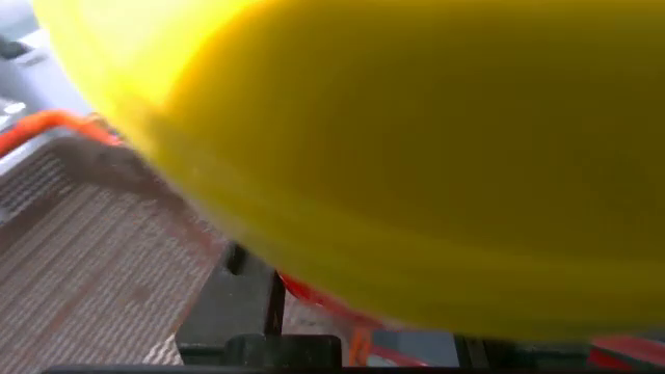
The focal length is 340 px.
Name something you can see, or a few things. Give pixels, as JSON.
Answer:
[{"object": "yellow lid", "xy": [417, 145]}]

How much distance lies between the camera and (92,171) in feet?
1.788

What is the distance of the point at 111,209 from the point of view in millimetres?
514

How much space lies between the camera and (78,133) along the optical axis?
0.523m
